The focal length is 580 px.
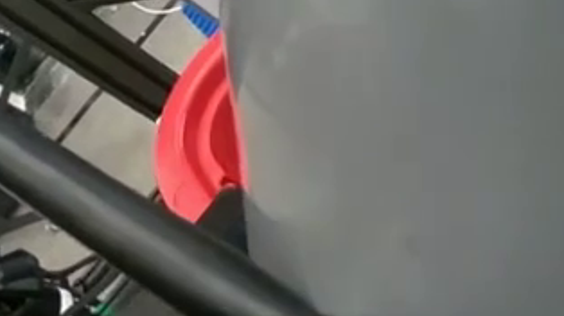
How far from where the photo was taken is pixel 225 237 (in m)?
0.085

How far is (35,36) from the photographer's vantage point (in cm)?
37.1

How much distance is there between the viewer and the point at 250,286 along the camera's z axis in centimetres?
6.4

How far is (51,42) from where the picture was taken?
1.238ft

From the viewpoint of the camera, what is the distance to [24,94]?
3.146m

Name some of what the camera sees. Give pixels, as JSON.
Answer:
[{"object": "grey sheet", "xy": [478, 60]}]

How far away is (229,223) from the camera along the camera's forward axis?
90mm
